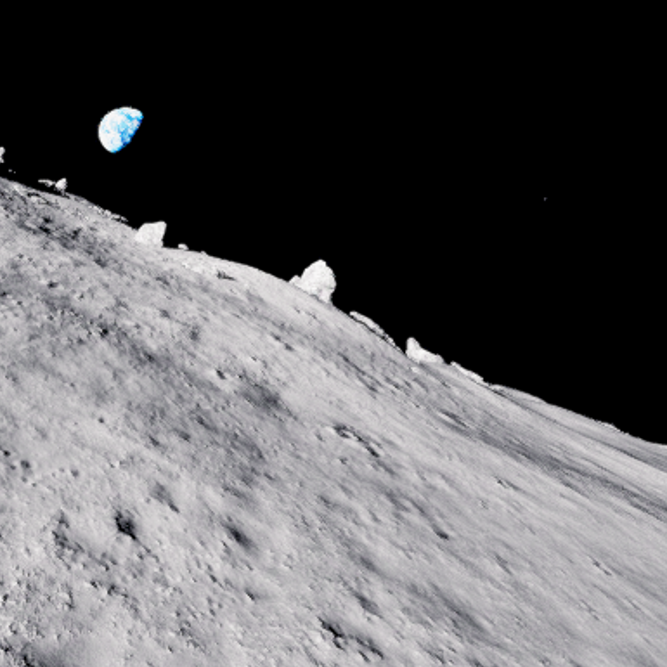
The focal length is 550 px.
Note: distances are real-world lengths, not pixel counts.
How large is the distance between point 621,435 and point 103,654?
5765 cm

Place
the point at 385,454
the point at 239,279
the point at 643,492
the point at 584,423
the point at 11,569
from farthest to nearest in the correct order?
the point at 584,423 > the point at 239,279 > the point at 643,492 > the point at 385,454 > the point at 11,569

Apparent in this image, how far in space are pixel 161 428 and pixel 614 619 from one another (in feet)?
35.2

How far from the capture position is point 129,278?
96.4ft

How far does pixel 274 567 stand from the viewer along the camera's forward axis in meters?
9.54

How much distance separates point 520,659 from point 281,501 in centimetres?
510

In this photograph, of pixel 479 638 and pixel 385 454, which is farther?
pixel 385 454

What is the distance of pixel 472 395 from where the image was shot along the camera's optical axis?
39260 mm

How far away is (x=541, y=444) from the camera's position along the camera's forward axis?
99.9ft

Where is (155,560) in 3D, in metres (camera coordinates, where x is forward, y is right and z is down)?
(8.57, -2.68, 3.38)

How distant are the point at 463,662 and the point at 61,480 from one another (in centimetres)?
716

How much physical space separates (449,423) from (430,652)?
17.4 metres

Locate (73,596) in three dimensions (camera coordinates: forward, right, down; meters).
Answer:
(7.28, -3.30, 3.32)

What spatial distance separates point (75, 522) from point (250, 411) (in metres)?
8.01

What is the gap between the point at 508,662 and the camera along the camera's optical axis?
9.44 m

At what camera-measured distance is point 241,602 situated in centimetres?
841

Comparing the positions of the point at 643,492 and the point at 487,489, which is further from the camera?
the point at 643,492

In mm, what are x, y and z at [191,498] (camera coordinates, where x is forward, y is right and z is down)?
(10677, -2677, 3073)

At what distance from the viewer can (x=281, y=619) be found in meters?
8.37

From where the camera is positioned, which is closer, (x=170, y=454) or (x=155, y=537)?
(x=155, y=537)

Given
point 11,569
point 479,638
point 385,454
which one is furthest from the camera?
point 385,454

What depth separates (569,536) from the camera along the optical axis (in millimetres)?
16407

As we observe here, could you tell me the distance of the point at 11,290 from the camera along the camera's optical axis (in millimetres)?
19116
